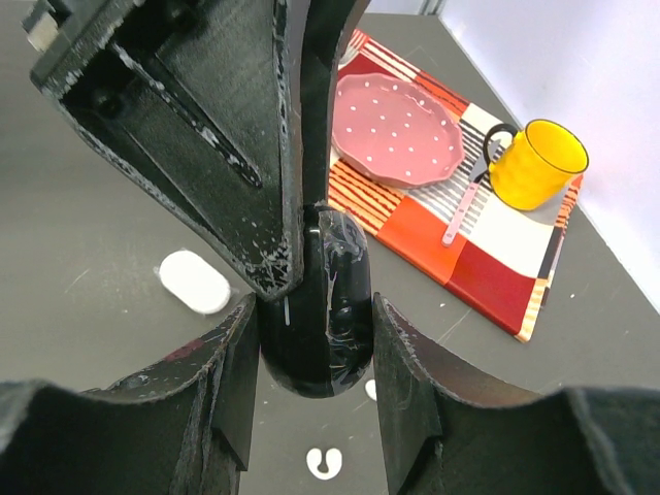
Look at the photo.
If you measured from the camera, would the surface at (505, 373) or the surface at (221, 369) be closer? The surface at (221, 369).
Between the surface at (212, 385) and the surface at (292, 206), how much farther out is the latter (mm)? Approx. 32 millimetres.
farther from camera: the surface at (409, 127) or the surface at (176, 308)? The surface at (409, 127).
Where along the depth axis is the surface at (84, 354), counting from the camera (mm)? Approx. 319 millimetres.
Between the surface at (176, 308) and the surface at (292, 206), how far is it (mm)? Approx. 281 millimetres.
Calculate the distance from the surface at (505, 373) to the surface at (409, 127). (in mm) Approx. 333 millimetres.
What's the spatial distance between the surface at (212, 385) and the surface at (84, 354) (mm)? Approx. 299 millimetres.
